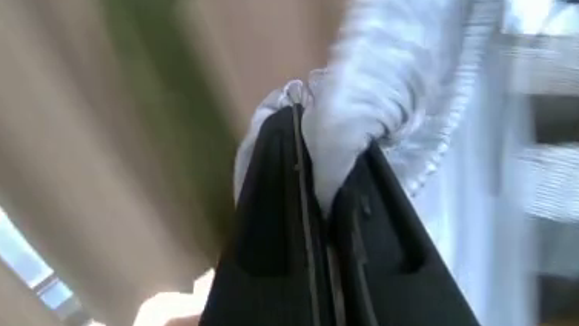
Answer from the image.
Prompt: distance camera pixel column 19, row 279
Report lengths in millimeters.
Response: 780 mm or so.

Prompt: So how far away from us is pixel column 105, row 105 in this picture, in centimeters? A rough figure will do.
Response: 73 cm.

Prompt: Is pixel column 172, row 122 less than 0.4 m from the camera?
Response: No.

